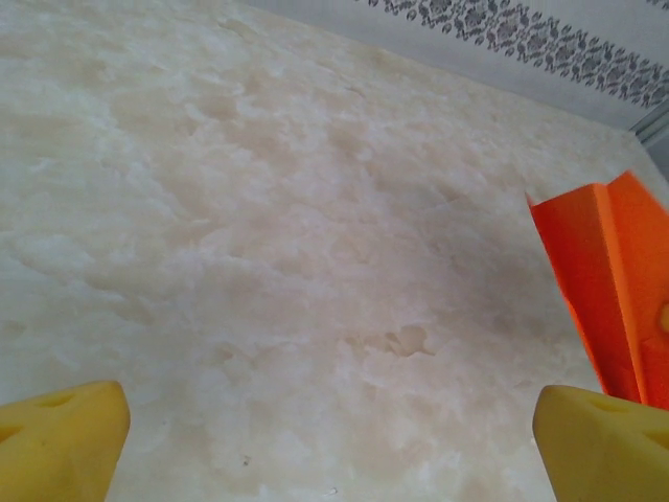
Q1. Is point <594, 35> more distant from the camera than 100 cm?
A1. No

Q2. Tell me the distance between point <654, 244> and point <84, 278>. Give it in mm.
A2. I get 350 mm.

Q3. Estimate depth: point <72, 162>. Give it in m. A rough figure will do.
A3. It's 0.31 m away.

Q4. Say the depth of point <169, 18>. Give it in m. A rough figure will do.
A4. 0.44 m or so.

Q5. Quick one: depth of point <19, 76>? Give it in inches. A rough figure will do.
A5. I'd say 13 in.

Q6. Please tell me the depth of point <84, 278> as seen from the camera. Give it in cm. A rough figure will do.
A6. Maybe 27 cm.

